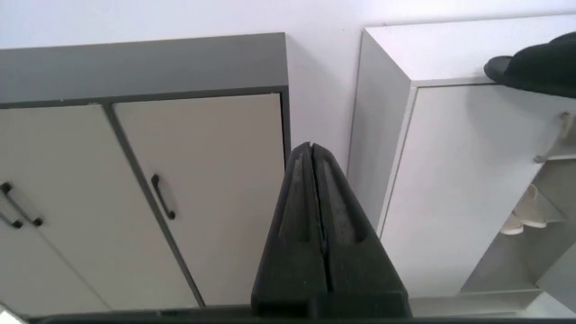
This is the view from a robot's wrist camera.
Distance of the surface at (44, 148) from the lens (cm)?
45.6 cm
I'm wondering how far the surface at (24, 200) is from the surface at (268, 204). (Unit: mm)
429 mm
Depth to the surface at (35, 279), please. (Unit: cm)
69.9 cm
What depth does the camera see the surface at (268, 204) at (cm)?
52.9 cm
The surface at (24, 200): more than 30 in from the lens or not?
No
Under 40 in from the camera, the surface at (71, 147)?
Yes
